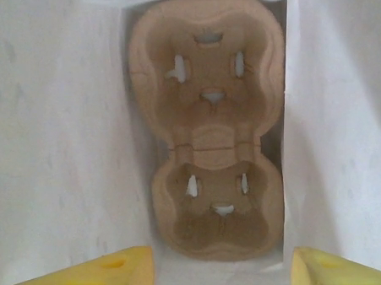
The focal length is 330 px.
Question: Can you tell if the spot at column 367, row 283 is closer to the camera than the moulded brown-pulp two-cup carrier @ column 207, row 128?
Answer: Yes

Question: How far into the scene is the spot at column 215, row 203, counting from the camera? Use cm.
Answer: The camera is 31.7 centimetres from the spot at column 215, row 203.

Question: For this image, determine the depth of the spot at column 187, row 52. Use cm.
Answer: About 26.8 centimetres from the camera.

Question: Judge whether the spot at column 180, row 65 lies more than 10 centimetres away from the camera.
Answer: Yes

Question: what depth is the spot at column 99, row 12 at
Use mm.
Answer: 183 millimetres, roughly.

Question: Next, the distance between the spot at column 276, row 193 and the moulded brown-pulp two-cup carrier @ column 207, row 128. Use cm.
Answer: roughly 7.7 centimetres

